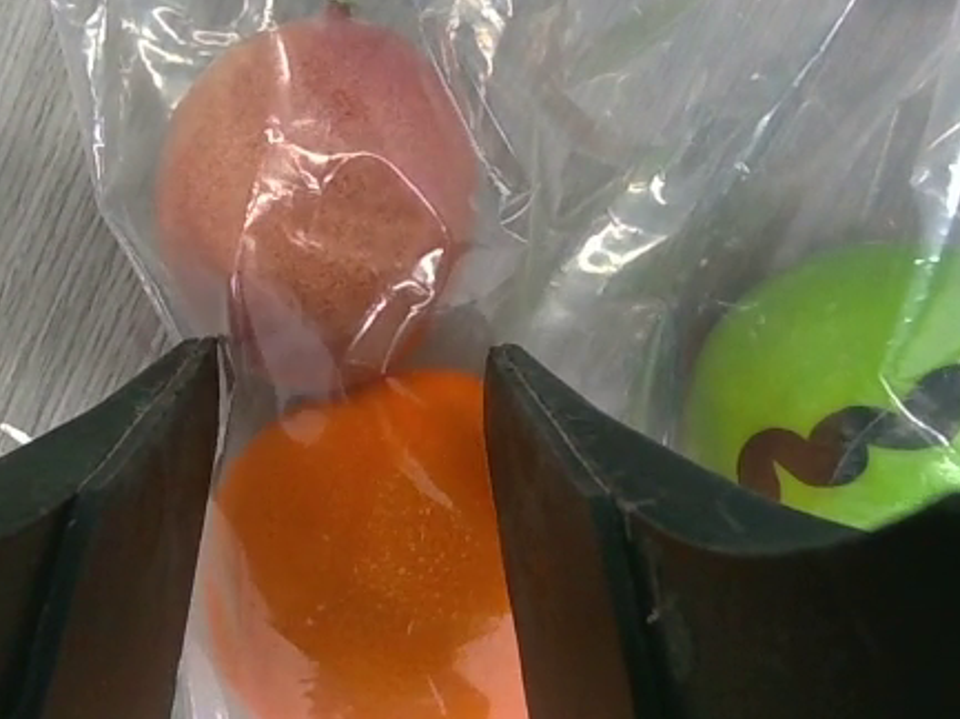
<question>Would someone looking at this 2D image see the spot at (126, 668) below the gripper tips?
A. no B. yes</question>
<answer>B.</answer>
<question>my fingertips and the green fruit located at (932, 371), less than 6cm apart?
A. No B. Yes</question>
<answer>A.</answer>
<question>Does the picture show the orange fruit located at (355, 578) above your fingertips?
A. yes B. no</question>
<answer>B.</answer>
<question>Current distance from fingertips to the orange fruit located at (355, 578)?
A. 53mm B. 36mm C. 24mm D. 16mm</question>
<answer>B.</answer>
